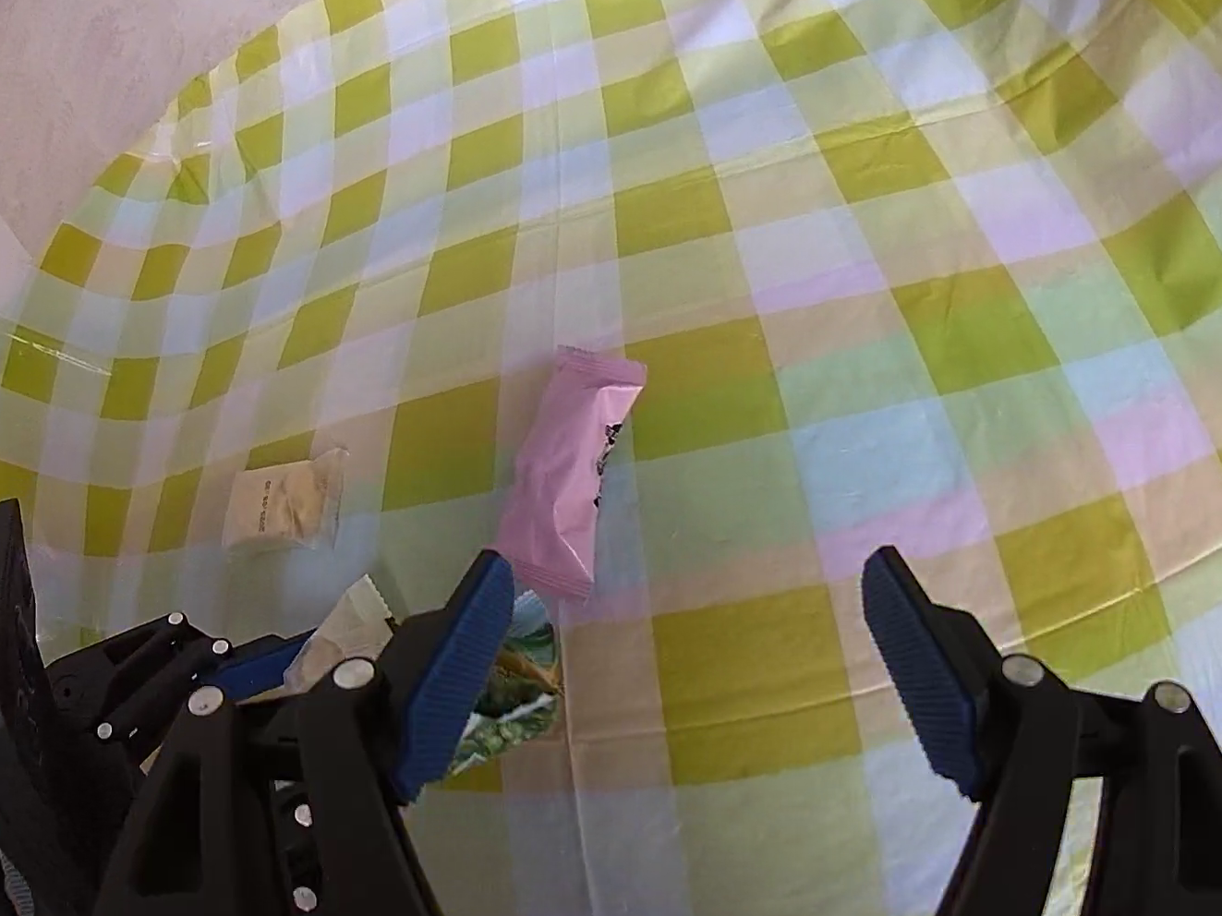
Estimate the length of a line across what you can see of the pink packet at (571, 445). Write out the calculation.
Actual size ~ 8.3 cm
Endpoints: (535, 590), (596, 351)
Size in the image = sqrt((596 - 535)**2 + (590 - 351)**2) = 247 px
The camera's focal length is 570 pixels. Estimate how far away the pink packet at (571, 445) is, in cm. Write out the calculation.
Distance from the camera = focal length * actual size / size in the image = 570 * 8.3 / 247 = 19.2 cm
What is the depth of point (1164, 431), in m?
0.164
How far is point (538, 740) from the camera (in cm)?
15.6
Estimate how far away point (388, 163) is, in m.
0.355
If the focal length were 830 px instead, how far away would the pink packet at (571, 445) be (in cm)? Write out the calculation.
Distance from the camera = focal length * actual size / size in the image = 830 * 8.3 / 247 = 27.9 cm
